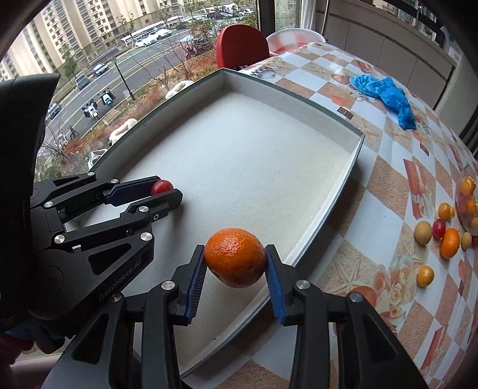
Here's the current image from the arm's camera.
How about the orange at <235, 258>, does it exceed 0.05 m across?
no
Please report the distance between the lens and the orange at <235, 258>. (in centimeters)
9.5 cm
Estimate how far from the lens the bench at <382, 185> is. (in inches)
6.2 in
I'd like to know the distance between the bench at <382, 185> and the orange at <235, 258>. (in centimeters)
18.7 cm
